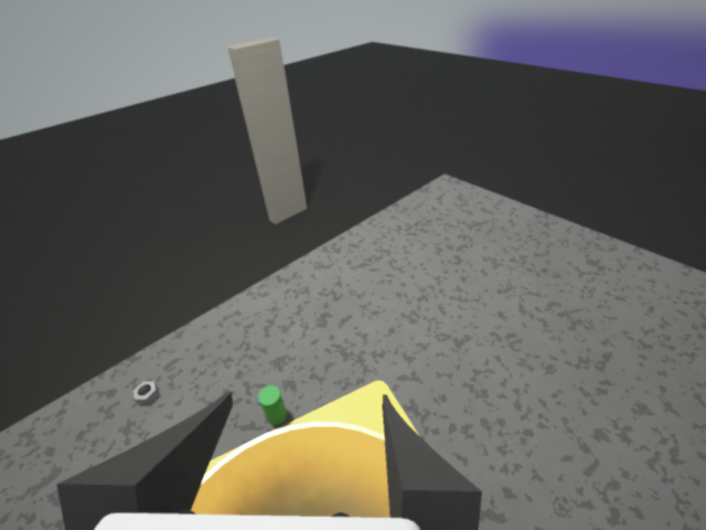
Q: Can you tell how far the nut located at (143, 389) is from the camera in centimetres? Just the number.
A: 37.6
Q: Taking depth into account, what's the distance between the cylinder located at (273, 404) and the nut located at (143, 389) in centimetres? Just the number.
A: 15.0
Q: Looking at this photo, would you say the cylinder located at (273, 404) is nearer to the camera than the spot at pixel (124, 232)? Answer yes or no.
A: yes
Q: Depth to the spot at pixel (118, 326), please. Use centimetres. Just the number.
A: 155.3
Q: Give the depth of the spot at pixel (181, 220) relative to the camera. Use centimetres. Just the number.
A: 214.3
Q: Say which is nearer to the lens: the spot at pixel (474, 166) or the spot at pixel (546, 458).
A: spot at pixel (546, 458)
Q: How far back from the lens is the spot at pixel (309, 325) in centimetres? Just the number.
A: 43.3
